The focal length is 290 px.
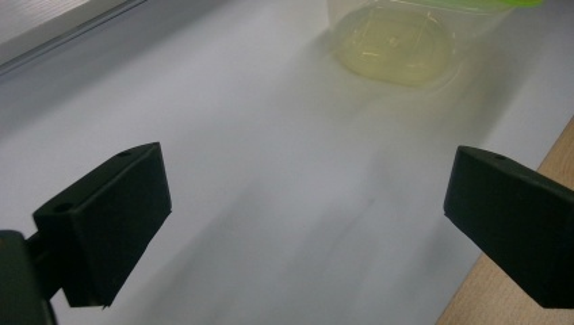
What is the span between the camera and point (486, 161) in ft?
0.251

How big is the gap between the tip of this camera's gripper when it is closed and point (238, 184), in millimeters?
38

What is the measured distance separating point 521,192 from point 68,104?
0.193 metres

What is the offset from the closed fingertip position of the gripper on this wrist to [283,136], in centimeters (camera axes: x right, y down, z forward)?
(-1.2, -1.5, 3.2)

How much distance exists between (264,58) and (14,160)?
5.26 inches

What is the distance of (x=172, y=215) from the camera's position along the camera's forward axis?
0.124m

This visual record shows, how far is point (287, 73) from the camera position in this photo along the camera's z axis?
0.164 metres

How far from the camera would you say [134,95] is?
156 mm

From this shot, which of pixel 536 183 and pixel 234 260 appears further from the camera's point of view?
pixel 234 260

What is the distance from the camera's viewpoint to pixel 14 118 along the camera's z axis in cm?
14.9

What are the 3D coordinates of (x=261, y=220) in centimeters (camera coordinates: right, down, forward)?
(-1.1, 2.4, 12.3)

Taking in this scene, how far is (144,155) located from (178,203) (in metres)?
0.054

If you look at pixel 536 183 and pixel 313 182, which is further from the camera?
pixel 313 182

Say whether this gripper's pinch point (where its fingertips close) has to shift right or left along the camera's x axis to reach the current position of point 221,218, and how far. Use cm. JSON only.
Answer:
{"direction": "left", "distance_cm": 3.7}

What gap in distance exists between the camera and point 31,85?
0.159 m

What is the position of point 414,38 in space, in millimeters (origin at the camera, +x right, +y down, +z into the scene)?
(78, -76, 179)

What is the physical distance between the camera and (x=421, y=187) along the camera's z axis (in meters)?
0.131

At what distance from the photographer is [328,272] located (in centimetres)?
11.3

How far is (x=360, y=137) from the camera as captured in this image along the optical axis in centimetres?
14.4

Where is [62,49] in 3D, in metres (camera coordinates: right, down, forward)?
(-0.133, -0.067, 0.173)

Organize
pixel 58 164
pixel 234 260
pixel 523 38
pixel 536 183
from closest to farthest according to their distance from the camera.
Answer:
pixel 536 183
pixel 234 260
pixel 58 164
pixel 523 38

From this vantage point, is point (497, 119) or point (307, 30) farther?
point (307, 30)

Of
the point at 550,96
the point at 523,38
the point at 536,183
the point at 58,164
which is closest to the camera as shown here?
the point at 536,183

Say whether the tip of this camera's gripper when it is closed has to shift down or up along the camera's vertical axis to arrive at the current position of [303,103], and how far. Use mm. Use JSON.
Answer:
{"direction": "up", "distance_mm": 33}

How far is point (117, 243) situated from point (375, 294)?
8.9 cm

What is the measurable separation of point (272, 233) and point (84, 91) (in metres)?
0.129

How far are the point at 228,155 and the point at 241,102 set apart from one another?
0.032m
